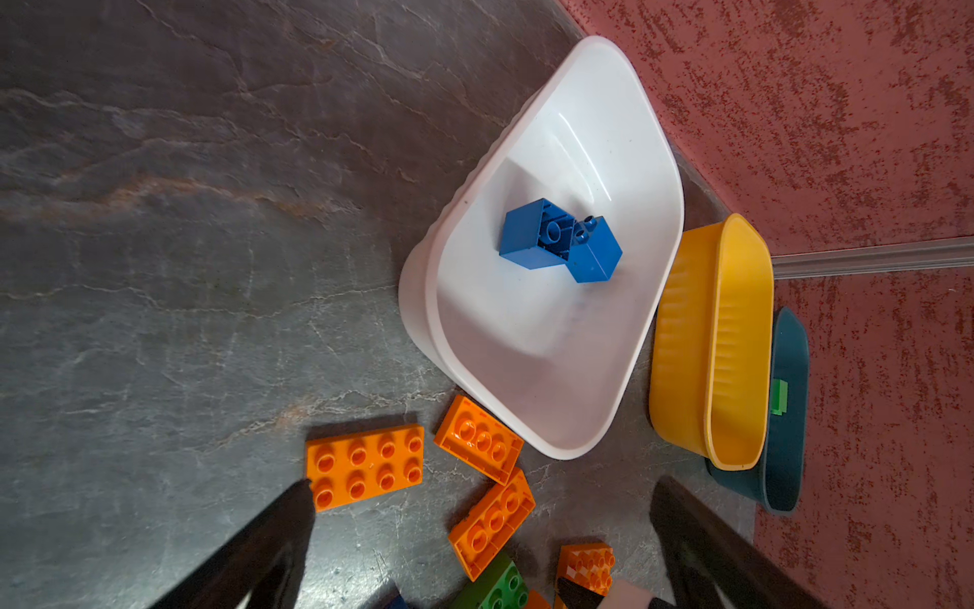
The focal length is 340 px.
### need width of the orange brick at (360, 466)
3 centimetres

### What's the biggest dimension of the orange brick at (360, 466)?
6 centimetres

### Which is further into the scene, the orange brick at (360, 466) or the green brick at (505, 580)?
the green brick

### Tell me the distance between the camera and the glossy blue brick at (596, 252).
27 centimetres

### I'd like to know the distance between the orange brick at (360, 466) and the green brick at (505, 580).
13 centimetres

